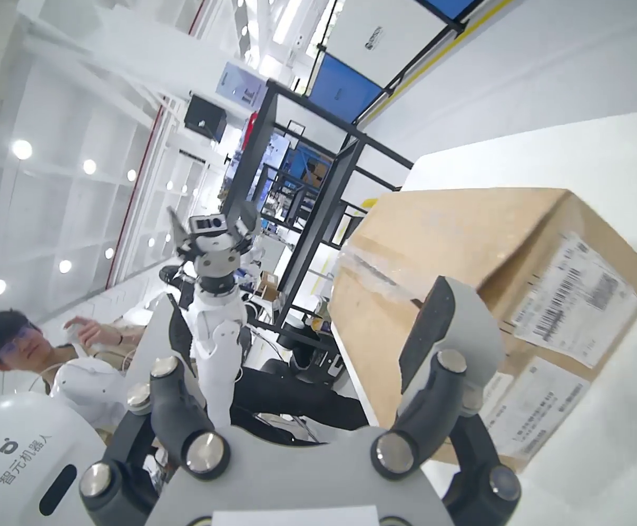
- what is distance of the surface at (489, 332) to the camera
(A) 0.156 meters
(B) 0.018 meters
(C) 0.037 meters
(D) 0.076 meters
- D
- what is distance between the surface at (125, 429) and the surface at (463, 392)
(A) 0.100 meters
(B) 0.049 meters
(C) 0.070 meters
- A
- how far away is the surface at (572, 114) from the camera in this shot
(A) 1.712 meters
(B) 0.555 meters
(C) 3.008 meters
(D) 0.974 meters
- D
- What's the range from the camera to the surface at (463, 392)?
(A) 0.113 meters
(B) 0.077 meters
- B
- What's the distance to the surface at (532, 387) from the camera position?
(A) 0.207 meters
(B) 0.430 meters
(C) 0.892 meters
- A
